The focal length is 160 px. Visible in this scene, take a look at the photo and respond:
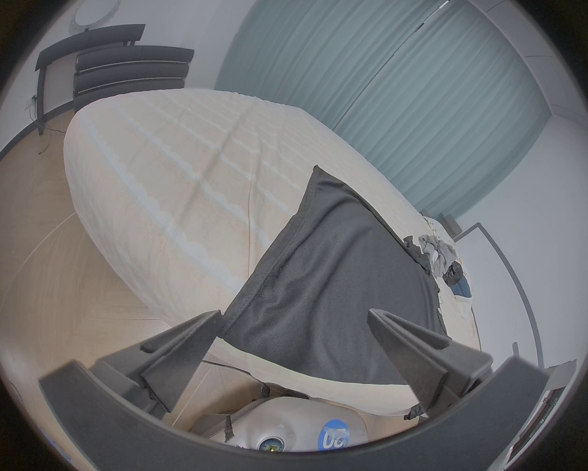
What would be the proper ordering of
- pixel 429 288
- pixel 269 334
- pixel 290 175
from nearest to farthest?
pixel 269 334, pixel 290 175, pixel 429 288

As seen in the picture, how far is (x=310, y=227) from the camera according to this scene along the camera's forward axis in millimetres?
246

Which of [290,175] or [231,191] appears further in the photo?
[290,175]

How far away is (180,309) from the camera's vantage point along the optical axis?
0.134m

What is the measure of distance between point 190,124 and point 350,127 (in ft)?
5.205

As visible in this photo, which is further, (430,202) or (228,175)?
(430,202)

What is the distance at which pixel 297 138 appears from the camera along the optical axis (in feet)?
1.639

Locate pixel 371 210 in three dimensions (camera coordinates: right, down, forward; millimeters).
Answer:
(226, -73, 427)

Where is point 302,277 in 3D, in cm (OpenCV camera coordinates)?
(1.1, 5.1, 19.1)

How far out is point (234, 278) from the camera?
0.153m

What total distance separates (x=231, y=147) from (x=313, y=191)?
0.185m

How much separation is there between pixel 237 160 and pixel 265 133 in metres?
0.196

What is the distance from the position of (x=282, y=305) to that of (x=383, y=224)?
0.396 metres

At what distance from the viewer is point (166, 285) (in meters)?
0.128

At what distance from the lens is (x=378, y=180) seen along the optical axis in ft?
2.746

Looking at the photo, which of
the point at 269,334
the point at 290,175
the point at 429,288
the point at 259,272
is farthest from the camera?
the point at 429,288

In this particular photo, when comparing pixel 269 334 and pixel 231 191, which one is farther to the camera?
pixel 231 191

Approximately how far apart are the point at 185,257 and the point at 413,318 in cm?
41.2

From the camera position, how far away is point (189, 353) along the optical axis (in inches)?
2.19

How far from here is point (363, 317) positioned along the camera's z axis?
208mm

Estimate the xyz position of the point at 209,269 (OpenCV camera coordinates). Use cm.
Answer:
(-8.2, 3.3, 14.5)

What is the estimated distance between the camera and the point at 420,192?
1407 mm

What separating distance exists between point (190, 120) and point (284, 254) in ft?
1.128
